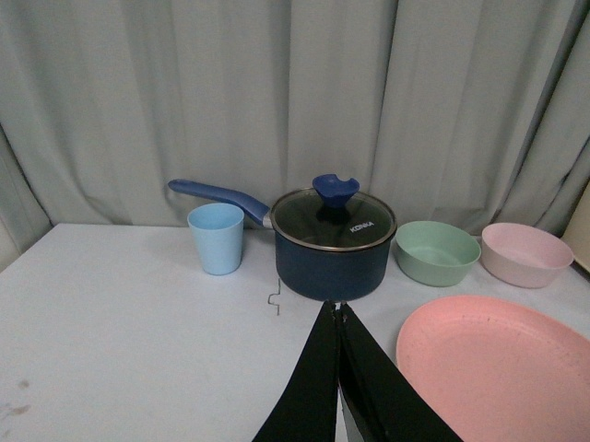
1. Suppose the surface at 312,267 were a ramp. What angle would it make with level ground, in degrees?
86°
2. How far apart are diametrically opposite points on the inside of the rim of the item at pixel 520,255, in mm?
118 mm
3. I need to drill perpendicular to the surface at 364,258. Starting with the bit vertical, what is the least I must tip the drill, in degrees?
85°
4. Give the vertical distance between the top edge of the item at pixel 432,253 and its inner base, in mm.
42 mm
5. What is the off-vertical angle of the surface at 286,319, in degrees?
90°
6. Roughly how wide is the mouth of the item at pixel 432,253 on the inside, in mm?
115 mm
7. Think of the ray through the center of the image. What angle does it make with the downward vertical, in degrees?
60°
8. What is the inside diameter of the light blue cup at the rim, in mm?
71 mm
